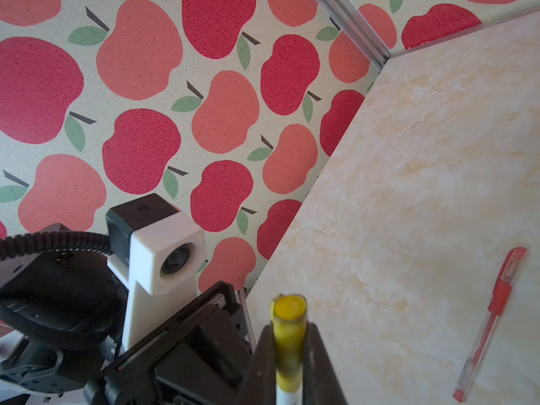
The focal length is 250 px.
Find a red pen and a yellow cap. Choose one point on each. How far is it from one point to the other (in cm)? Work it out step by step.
Red pen: at (515, 258), depth ≈ 25.1 cm
Yellow cap: at (288, 307), depth ≈ 7.7 cm
Gap across the image ≈ 23.2 cm
Depth gap = 25.1 - 7.7 = 17.4 cm
Total distance = √(gap across the image² + depth gap²) = √(23.2² + 17.4²) = 29.0 cm
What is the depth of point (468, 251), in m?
0.288
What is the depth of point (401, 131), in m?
0.476
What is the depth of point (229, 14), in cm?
56.0
